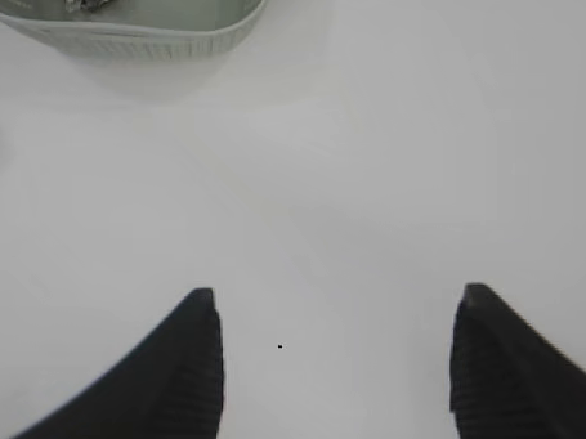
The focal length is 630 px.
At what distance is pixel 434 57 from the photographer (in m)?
0.41

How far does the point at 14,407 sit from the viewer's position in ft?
1.25

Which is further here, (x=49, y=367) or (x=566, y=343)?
(x=566, y=343)

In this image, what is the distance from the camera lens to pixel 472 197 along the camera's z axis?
0.41 m

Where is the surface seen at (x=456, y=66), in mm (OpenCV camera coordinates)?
(110, -103, 412)

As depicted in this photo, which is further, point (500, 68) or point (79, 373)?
point (500, 68)

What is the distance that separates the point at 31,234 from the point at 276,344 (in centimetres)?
15.7

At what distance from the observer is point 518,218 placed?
0.41m

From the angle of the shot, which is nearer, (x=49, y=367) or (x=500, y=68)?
(x=49, y=367)

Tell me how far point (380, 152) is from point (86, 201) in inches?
7.17

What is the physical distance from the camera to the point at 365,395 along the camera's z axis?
401 millimetres

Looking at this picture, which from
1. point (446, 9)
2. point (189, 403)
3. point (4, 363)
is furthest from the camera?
point (446, 9)

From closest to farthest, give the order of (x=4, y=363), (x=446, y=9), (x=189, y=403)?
(x=189, y=403) < (x=4, y=363) < (x=446, y=9)

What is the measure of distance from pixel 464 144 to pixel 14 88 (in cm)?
28.0

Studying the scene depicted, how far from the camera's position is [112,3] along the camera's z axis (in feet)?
1.27

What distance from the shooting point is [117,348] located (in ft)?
1.27

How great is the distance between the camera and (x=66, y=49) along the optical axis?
1.245ft

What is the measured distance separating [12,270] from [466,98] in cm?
29.9

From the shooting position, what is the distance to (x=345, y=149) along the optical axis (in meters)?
0.40

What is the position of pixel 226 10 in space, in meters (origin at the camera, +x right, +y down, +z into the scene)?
(-0.042, -0.132, 0.395)

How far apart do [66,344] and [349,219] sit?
0.18m

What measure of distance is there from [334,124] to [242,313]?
0.431 ft

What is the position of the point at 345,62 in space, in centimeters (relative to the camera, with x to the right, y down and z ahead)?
(3.4, -10.2, 40.5)
